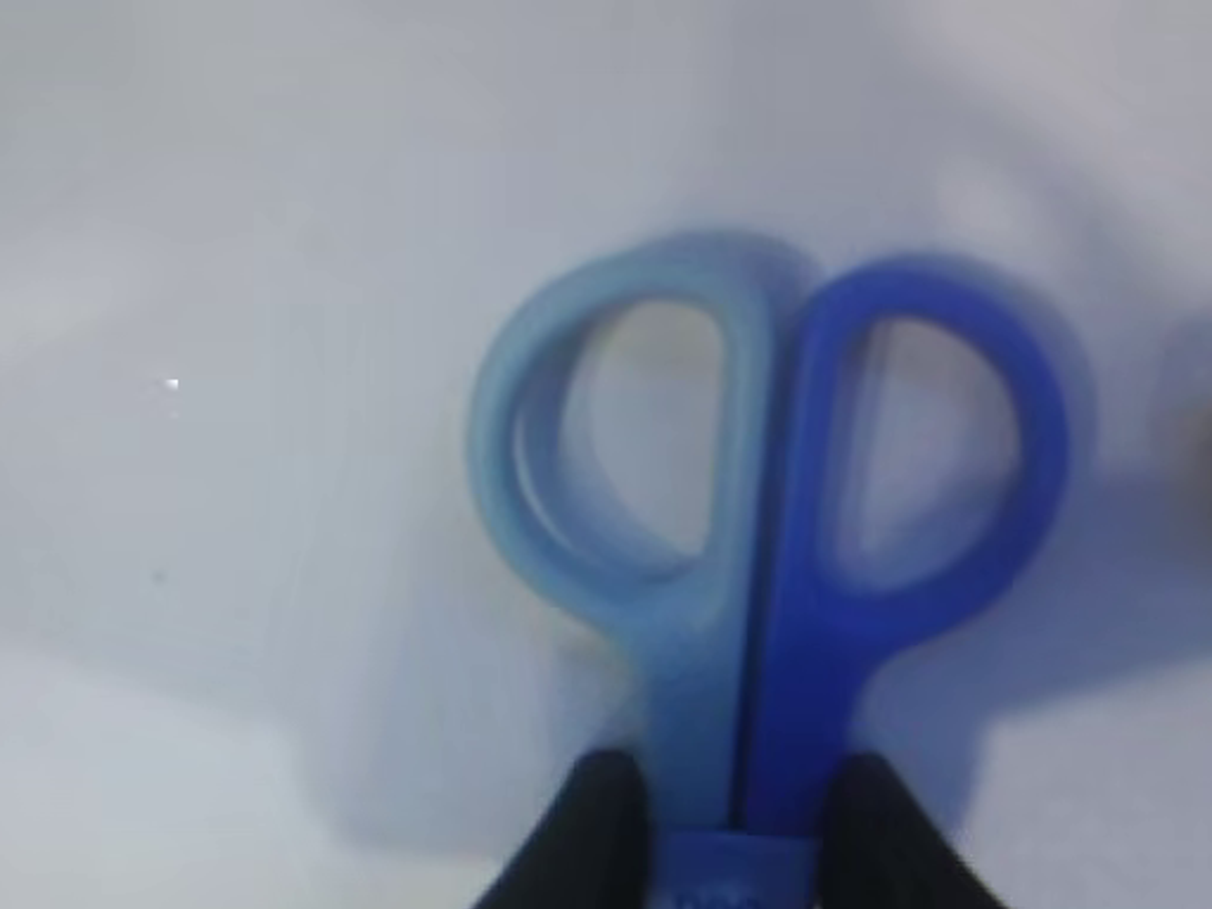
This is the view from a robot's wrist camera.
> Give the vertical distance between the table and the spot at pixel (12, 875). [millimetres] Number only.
0
